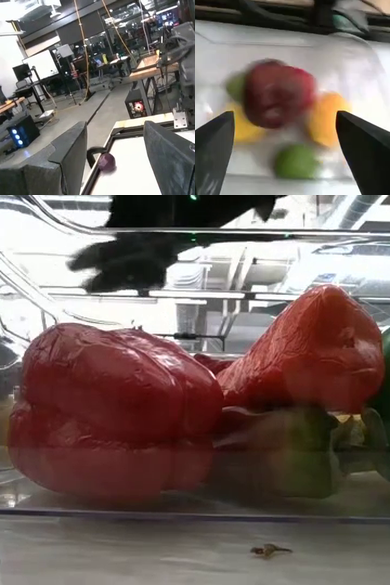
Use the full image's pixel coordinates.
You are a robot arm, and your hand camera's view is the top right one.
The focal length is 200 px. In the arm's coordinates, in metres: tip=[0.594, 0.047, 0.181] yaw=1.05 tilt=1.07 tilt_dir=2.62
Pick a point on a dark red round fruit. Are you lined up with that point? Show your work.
Dark red round fruit: pixel (277, 95)
Where the gripper would land if it went straight down: (275, 189)
Offset right in the picture ≈ 0.001 m
Offset up in the picture ≈ 0.080 m
Picture right, in the arm's axes = (cos(yaw), sin(yaw)) = (cos(1.05), sin(1.05)) = (0.498, 0.867)
Picture up, in the arm's axes = (-sin(yaw), cos(yaw)) = (-0.867, 0.498)
Move = offset right × picture right + offset up × picture up = 0.001 × (0.498, 0.867) + 0.080 × (-0.867, 0.498) = (-0.069, 0.041) m
Target = tip + move = (0.594, 0.047) + (-0.069, 0.041) = (0.525, 0.088) m
Length of the move = √((-0.069)² + 0.041²) = 0.080 m
Lined up (within 0.02 m)? 0.080 ≥ 0.02, so no
